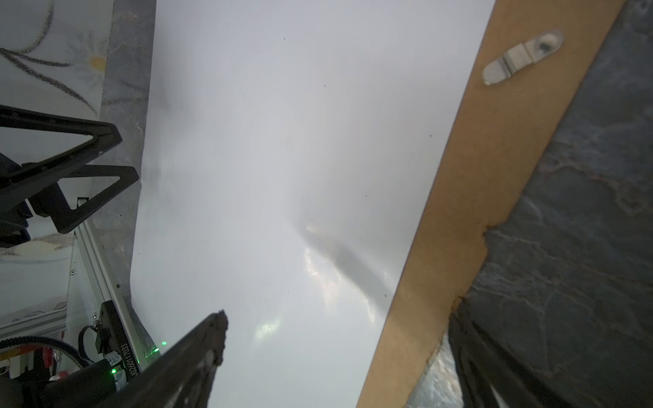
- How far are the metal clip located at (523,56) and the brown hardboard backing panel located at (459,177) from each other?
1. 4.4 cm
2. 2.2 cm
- 1. 4.4 cm
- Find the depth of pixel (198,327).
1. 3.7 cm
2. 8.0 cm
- 2. 8.0 cm
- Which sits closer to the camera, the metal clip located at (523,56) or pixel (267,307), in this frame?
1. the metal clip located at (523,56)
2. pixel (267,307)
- 1. the metal clip located at (523,56)
